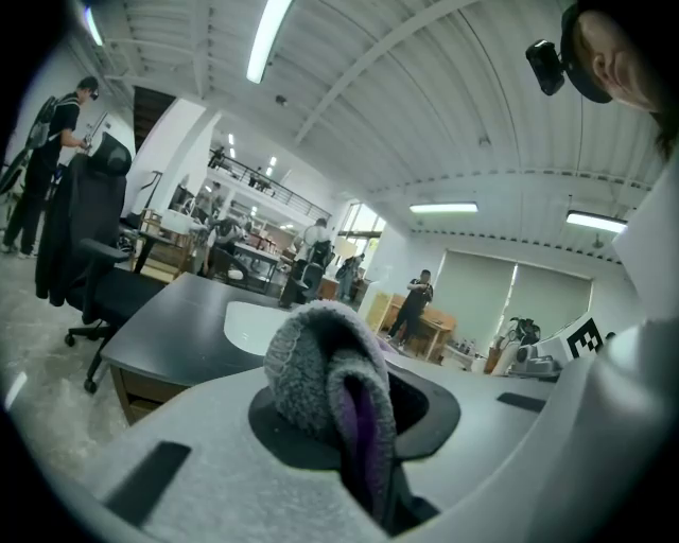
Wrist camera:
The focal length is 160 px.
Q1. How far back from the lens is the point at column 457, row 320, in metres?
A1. 3.336 m

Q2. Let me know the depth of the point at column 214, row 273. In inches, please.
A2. 69.4 in

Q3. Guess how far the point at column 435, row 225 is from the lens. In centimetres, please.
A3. 380.0 cm

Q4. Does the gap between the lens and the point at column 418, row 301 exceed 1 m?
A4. yes

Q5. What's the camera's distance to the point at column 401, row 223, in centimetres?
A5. 437.5 cm

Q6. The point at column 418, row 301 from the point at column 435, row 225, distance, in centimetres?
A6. 212.1 cm

